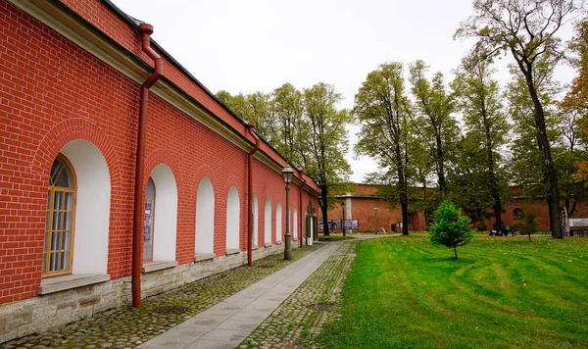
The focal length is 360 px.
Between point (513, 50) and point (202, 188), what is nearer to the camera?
point (202, 188)

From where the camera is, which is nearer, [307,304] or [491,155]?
[307,304]

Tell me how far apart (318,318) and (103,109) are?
15.8 feet

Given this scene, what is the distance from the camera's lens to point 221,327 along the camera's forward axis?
504 cm

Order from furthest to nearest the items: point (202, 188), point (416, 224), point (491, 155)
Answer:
1. point (416, 224)
2. point (491, 155)
3. point (202, 188)

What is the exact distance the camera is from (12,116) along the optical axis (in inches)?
167

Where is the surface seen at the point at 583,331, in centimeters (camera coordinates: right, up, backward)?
(373, -202, -462)

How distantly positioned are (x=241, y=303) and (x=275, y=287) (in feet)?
6.04

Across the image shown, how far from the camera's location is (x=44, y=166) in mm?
4637

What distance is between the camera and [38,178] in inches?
179

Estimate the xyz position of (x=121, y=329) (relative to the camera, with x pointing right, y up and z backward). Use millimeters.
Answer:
(-2320, -2083, -4816)

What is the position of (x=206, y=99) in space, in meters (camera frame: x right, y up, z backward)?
(-2.49, 2.13, -10.19)

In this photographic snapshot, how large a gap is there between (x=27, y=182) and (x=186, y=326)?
2.76 m

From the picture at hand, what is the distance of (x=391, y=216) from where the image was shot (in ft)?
151

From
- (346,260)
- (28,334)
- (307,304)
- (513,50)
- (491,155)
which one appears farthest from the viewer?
(491,155)

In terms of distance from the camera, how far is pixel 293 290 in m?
8.09

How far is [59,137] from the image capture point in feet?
16.0

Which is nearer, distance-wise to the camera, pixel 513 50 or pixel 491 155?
pixel 513 50

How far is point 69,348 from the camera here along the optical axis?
4.03 metres

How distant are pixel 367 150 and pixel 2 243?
27321 millimetres

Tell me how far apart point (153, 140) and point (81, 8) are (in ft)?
8.42

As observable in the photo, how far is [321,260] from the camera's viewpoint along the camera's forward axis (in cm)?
1473

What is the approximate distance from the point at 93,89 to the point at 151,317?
3.63 meters
